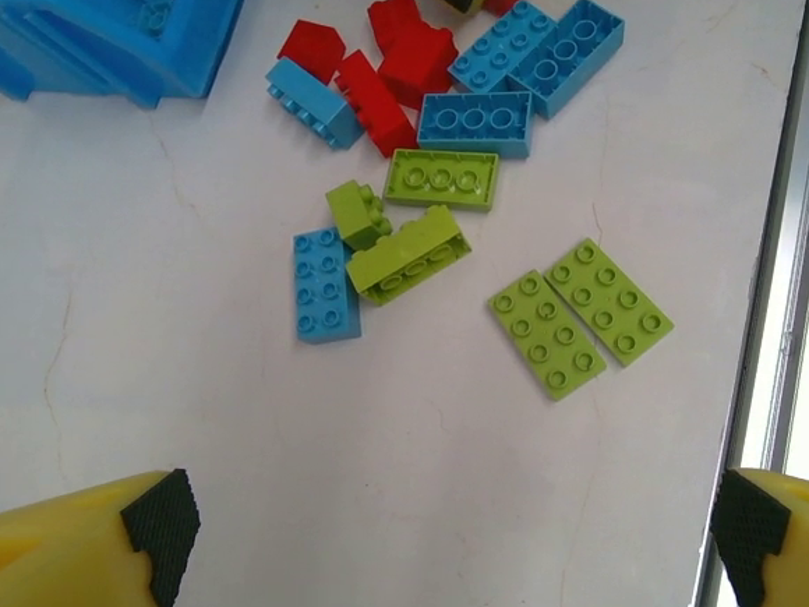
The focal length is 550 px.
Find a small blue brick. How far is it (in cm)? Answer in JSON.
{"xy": [303, 95], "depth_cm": 33.6}
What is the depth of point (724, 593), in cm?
24.3
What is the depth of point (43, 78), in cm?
41.9
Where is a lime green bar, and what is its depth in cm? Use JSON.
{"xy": [606, 300], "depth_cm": 27.9}
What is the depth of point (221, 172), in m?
0.38
